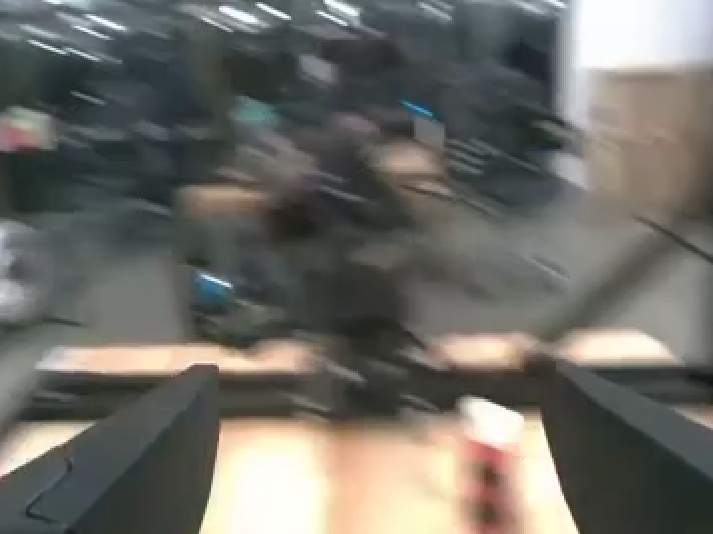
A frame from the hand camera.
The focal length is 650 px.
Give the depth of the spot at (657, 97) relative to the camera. The depth is 416.3 centimetres.
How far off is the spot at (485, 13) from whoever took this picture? I'd say 407.7 centimetres.
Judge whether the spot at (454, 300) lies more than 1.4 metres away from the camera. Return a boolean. True
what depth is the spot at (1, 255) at I'd say 295.0 centimetres.
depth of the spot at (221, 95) Roughly 422.5 centimetres.
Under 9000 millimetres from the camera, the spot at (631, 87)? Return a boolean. True
